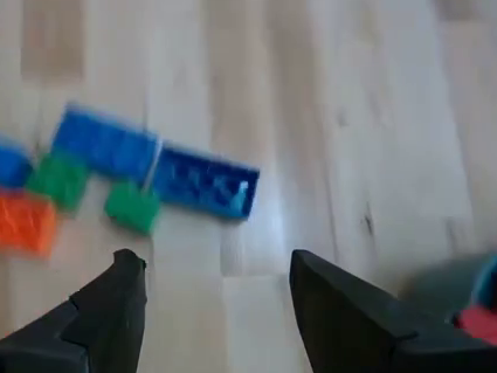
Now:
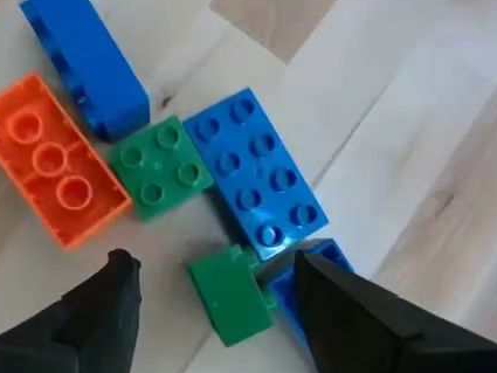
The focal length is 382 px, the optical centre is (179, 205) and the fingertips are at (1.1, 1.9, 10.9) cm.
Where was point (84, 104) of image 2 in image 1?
out of view
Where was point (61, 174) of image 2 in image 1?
[8, 217]
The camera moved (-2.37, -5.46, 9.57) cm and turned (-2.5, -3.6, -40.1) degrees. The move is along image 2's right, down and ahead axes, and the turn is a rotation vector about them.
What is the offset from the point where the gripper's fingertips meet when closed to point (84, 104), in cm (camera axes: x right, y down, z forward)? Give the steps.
Match in image 1: out of view, so can't triangulate
Depth ~ 14.0 cm
Right of the camera = (x - centre x) * depth / focal length = (84 - 179) * 14.0 / 382 = -3.5 cm
Down from the camera = (y - centre y) * depth / focal length = (104 - 205) * 14.0 / 382 = -3.7 cm
From the fingertips = (right, down, depth) - fingertips = (-3.5, -3.7, 14.0) - (1.1, 1.9, 10.9) = (-4.6, -5.6, 3.1) cm
If I closed now, would that point be between the fingertips? no
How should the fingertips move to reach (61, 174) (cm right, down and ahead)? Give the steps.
Match in image 1: (8, 217)
Lens distortion: small
With the camera's turn undone = (8, 217) rotated by (2.5, 3.6, 40.1) degrees = (70, 99)
Shift in y = 99 - 174 = -75 px
Pixels from centre = 99 - 205 = -106 px
Depth = (focal length * move down - pixels from centre * move ahead) / shift = (382 * (-5.46) - (-106) * 9.57) / (-75) = (-2085.72 - (-1014.42)) / (-75) = -1071.3 / (-75) = 14.3 cm
Right of the camera = (x - centre x) * depth / focal length = (61 - 179) * 14.3 / 382 = -4.4 cm
Down from the camera = (y - centre y) * depth / focal length = (174 - 205) * 14.3 / 382 = -1.2 cm
From the fingertips = (right, down, depth) - fingertips = (-4.4, -1.2, 14.3) - (1.1, 1.9, 10.9) = (-5.5, -3.1, 3.4) cm
If I closed now, would that point be between the fingertips? no
